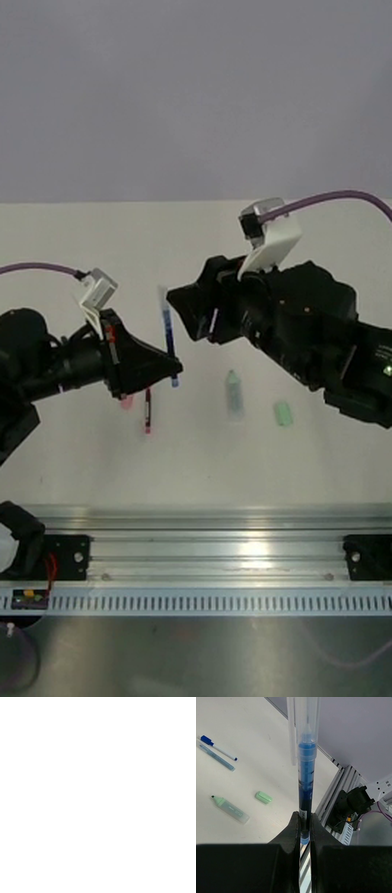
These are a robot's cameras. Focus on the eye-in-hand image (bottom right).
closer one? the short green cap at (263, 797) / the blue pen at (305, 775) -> the blue pen
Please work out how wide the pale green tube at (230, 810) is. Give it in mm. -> 24 millimeters
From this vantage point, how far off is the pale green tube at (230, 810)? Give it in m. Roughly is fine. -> 0.39 meters
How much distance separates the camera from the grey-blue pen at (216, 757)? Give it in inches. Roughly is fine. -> 17 inches
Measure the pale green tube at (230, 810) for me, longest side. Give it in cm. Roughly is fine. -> 10 centimeters
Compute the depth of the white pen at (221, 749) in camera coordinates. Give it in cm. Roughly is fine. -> 45 centimeters
